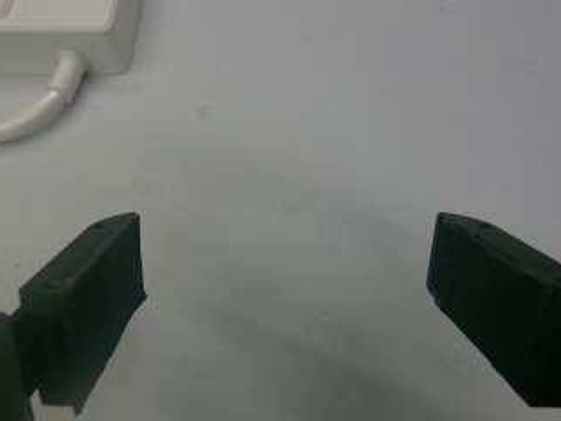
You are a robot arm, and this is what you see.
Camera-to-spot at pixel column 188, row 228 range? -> about 14.0 cm
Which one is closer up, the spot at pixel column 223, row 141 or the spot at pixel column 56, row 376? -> the spot at pixel column 56, row 376
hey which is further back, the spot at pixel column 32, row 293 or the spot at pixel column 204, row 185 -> the spot at pixel column 204, row 185
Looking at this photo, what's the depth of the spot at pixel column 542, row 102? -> about 18.1 cm
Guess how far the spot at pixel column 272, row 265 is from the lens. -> about 13.6 cm
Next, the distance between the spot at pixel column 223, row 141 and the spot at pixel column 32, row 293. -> about 10.9 cm
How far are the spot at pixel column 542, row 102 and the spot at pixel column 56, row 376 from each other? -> about 21.0 cm
